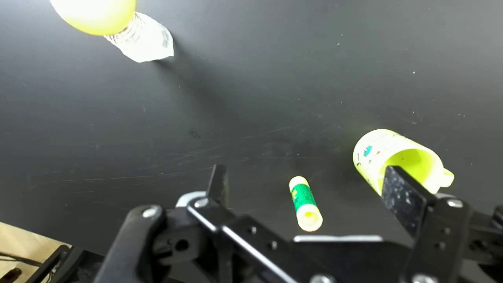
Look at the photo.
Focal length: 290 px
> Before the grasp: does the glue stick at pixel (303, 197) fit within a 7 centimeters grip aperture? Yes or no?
Yes.
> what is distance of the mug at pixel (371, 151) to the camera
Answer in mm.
401
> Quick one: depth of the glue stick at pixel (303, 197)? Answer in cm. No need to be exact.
40
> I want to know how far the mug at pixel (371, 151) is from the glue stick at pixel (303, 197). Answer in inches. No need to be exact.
5
